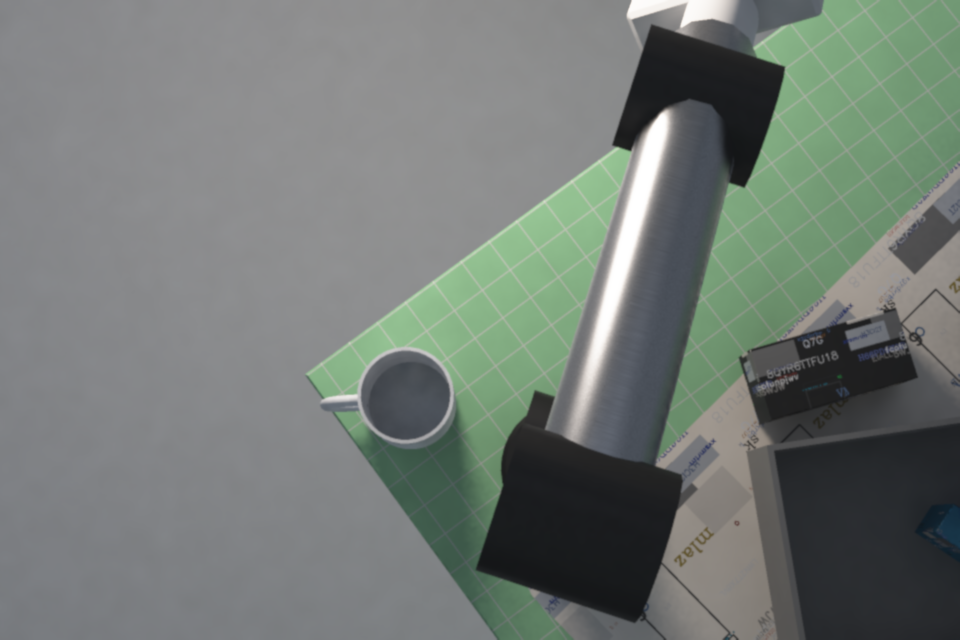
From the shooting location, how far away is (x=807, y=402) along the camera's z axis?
1557mm

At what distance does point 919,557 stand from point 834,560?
0.254 ft

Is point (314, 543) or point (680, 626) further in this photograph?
point (314, 543)

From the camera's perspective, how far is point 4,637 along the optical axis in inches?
99.69

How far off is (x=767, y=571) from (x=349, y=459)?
3.465ft

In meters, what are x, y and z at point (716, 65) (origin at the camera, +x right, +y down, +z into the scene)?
(0.164, -0.176, 1.222)

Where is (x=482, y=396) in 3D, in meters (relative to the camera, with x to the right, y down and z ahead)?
(0.002, 0.071, 1.633)

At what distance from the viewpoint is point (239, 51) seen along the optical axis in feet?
8.64

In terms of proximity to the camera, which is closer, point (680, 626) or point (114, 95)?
point (680, 626)

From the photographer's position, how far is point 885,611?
160.4 cm

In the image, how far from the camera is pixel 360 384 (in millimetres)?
1527

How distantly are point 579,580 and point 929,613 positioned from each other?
70.0 centimetres

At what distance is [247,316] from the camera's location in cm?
258.5

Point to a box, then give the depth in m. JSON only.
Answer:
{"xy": [827, 366], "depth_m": 1.560}

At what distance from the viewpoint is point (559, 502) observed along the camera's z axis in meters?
1.00

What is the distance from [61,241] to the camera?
2600mm

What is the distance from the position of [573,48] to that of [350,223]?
423 millimetres

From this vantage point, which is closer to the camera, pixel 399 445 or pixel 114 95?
pixel 399 445
